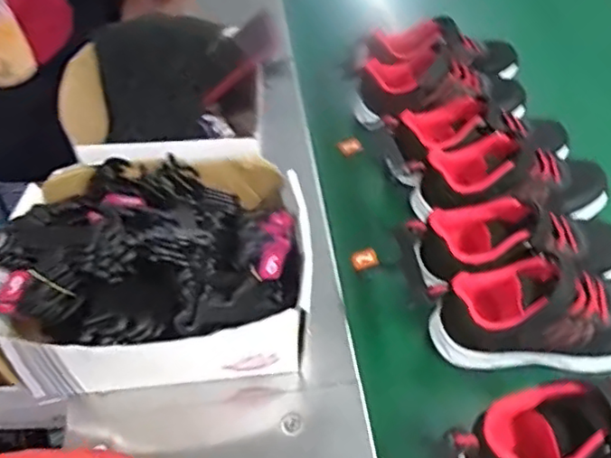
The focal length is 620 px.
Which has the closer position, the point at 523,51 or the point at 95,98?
the point at 95,98

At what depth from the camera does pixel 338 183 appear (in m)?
0.805

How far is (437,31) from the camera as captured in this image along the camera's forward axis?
83.9 cm

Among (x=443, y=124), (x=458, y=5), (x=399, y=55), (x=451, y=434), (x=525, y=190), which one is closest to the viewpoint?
(x=451, y=434)

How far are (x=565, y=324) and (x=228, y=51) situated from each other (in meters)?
0.504

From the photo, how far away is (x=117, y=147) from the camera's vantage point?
24.14 inches

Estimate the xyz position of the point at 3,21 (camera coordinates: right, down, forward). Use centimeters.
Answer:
(-33.1, -23.0, 74.1)

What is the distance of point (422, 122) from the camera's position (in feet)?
2.437

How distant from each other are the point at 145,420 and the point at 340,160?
412 mm

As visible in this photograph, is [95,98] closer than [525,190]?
No

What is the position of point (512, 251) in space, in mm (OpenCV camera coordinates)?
(198, 22, 570)

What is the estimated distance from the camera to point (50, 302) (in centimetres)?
47.9

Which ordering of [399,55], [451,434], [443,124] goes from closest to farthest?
[451,434], [443,124], [399,55]

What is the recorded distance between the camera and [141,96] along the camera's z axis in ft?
2.485

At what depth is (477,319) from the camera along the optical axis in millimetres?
540

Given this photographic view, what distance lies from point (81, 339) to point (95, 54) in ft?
1.264

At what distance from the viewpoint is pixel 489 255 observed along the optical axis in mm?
584

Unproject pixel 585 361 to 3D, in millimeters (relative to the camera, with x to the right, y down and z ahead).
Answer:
(262, 125, 547)

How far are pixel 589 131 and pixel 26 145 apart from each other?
1.636 meters

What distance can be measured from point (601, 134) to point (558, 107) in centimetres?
16.6

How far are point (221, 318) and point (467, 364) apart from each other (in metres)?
0.235

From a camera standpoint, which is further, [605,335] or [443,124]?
[443,124]

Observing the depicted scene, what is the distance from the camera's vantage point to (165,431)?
55.1 centimetres
